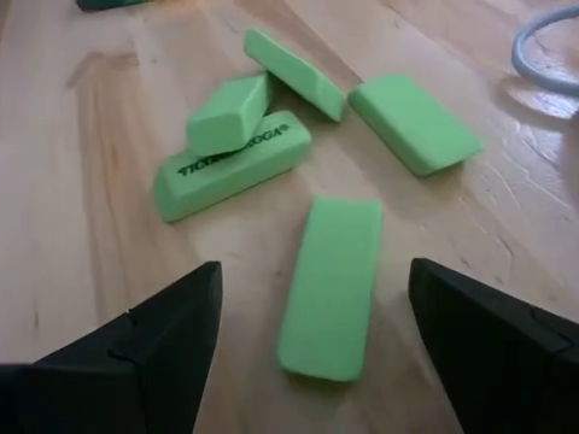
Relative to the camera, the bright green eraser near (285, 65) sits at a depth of 0.155 m.
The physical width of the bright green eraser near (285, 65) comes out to 0.011 m.
